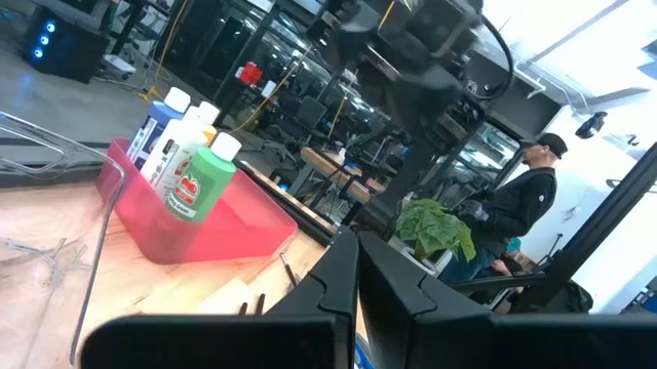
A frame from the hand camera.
Question: Suppose the arm on whichever side of the frame is closer handles the white bottle at <183, 138>. Is that the left-side arm?
Answer: yes

Question: If a conveyor moved the green bottle at <208, 173> sideways until it reached the gripper, would it carry the green bottle at <208, 173> left or right in the camera image?
Answer: right

Question: Which direction, left or right, in the camera's frame, would you tell someone to slide the gripper so it sits level with the green bottle at <208, 173> side to side?
Answer: left

